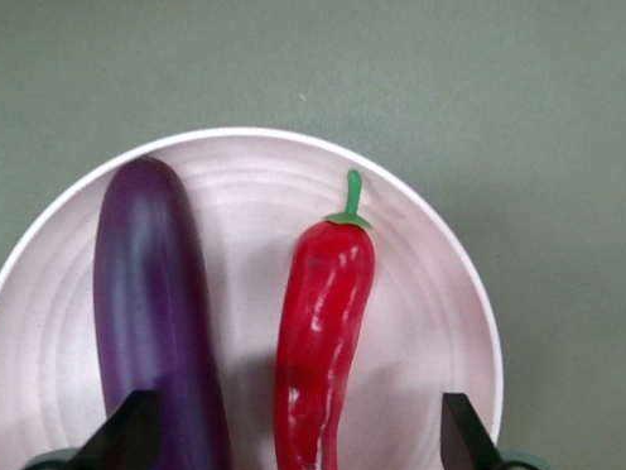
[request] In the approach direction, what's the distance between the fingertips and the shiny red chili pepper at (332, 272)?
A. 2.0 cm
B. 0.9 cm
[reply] A
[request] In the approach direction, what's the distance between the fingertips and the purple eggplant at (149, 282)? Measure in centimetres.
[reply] 0.6 cm.
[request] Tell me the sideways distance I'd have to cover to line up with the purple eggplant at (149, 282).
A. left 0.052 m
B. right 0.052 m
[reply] A
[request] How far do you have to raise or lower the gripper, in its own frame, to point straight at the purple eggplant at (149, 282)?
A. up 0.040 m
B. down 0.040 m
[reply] A
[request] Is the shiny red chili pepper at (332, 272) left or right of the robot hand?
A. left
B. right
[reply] B
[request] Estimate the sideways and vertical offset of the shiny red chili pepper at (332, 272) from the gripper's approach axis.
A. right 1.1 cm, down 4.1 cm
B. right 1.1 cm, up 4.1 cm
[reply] B
